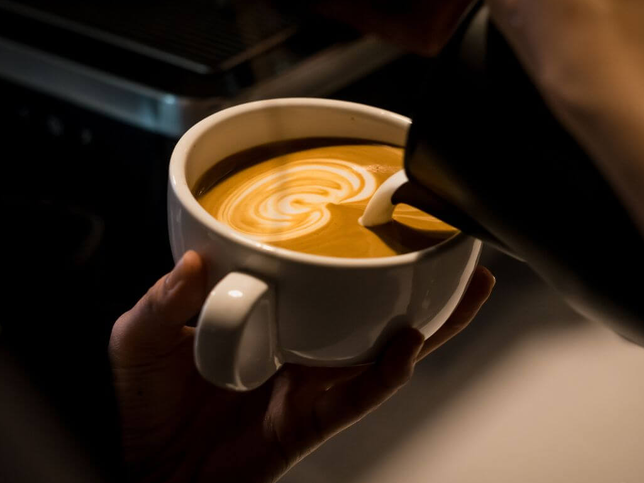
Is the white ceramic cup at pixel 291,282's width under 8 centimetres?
no
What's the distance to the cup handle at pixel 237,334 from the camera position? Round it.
The cup handle at pixel 237,334 sits about 36 centimetres away.
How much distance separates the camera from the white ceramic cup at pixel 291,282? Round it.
Maybe 36 centimetres.
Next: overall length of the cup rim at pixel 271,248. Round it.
Roughly 10 centimetres at its longest.
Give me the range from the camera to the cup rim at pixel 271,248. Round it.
Its depth is about 36 centimetres.
